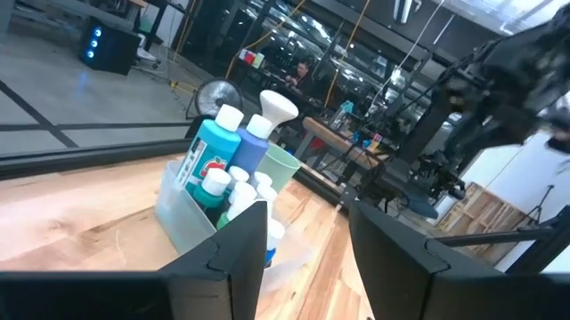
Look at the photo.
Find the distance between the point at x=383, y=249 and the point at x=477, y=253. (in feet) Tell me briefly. Around 17.8ft.
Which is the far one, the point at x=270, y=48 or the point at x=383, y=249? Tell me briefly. The point at x=270, y=48, by depth.
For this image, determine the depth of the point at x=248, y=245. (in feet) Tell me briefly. Roughly 0.2ft.
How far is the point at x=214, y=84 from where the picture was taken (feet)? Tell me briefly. Approximately 10.8ft.
